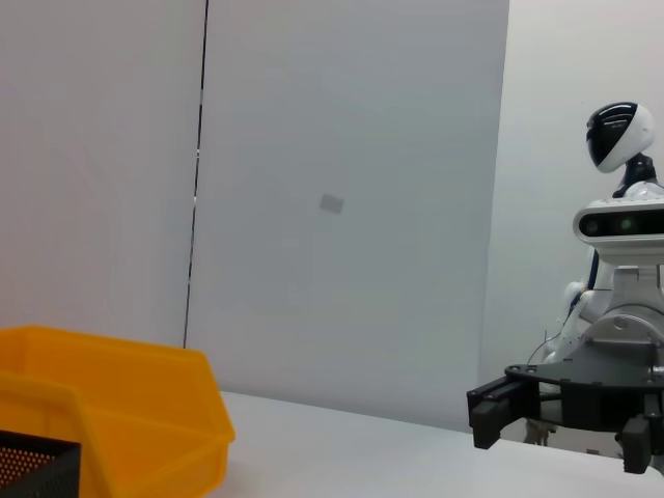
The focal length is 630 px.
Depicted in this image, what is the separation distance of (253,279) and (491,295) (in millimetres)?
1608

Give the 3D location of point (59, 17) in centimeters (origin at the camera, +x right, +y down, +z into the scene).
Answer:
(-25.5, -22.6, 61.3)

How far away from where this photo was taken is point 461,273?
0.77 meters

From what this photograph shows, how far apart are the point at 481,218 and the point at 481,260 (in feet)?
0.17

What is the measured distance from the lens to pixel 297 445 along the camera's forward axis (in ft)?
2.15

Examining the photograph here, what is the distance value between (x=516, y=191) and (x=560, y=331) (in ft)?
2.11

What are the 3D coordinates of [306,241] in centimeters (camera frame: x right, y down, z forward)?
(-2.4, -1.4, 82.3)

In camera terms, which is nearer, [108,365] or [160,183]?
[108,365]

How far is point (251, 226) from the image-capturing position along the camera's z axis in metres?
0.84

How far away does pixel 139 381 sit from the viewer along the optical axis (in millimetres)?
514

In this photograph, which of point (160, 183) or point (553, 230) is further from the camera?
point (553, 230)

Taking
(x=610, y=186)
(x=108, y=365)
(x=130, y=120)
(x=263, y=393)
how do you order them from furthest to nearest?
(x=610, y=186), (x=263, y=393), (x=130, y=120), (x=108, y=365)

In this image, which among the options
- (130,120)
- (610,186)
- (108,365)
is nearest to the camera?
(108,365)

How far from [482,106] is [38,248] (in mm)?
517

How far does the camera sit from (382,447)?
0.67 m

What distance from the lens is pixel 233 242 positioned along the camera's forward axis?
0.85m

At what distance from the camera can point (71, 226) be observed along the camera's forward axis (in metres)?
0.65

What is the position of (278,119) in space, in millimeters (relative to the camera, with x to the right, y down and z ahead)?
(-61, -174, 833)

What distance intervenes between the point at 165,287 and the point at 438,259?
35.0 cm

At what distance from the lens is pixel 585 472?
636mm

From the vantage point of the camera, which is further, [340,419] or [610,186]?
[610,186]

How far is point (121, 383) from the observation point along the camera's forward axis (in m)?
0.52

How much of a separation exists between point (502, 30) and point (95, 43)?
0.46 m
